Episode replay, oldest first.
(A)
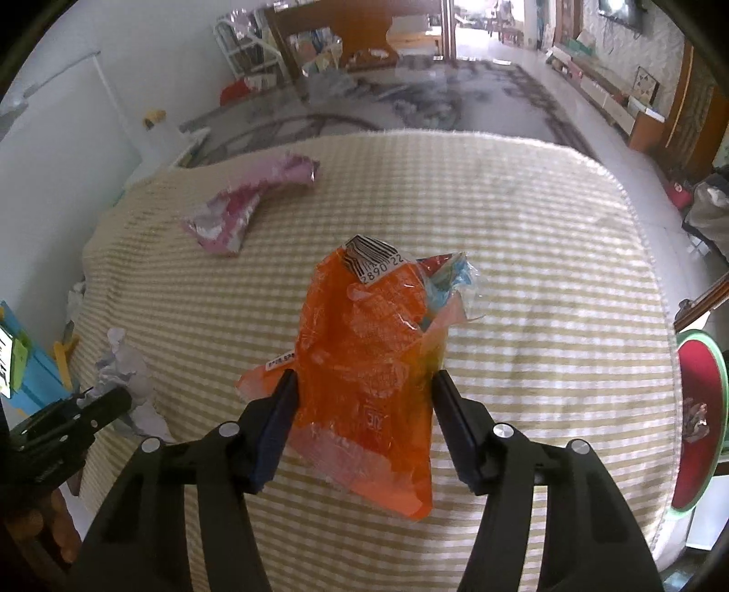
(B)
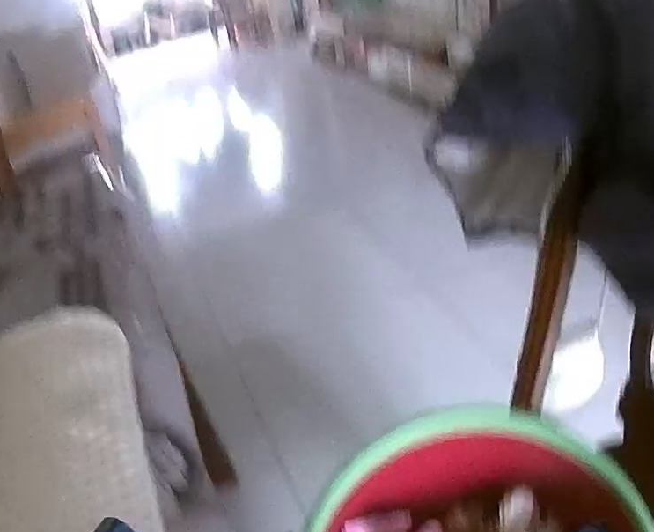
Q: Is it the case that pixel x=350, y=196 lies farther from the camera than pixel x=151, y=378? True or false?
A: true
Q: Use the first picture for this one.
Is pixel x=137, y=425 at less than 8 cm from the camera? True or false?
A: false
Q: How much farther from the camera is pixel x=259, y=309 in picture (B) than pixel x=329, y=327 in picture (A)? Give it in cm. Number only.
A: 148.8
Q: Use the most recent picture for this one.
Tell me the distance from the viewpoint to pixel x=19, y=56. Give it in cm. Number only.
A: 285.0
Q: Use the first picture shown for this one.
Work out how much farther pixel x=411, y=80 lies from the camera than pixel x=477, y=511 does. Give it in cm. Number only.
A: 22.9
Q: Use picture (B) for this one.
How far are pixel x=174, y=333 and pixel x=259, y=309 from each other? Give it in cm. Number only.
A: 26.3
